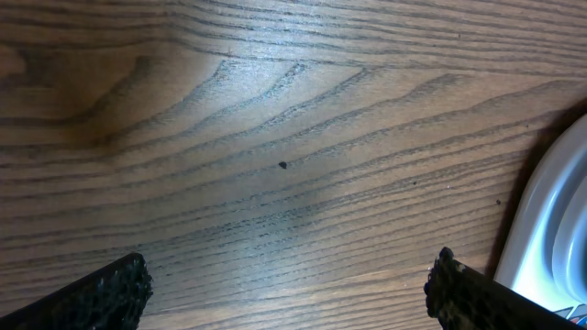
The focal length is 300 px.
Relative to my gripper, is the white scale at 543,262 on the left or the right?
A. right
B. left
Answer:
A
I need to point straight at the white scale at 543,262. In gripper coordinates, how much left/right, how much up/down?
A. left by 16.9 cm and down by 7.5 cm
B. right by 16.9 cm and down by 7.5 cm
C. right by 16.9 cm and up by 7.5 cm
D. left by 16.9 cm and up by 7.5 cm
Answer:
B
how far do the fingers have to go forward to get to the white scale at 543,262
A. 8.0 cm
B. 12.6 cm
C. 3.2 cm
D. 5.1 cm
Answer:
A
